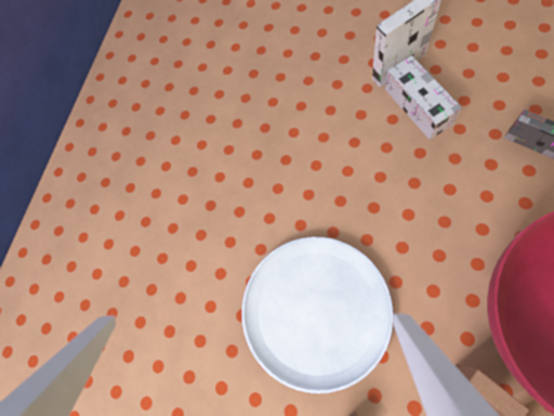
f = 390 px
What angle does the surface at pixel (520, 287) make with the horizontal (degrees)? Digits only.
0
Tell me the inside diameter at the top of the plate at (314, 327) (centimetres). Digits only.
16.8
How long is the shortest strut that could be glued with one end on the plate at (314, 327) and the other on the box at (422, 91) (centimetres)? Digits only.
17.8
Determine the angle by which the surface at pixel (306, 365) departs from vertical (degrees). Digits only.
90
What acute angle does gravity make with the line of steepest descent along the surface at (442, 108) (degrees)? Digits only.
90
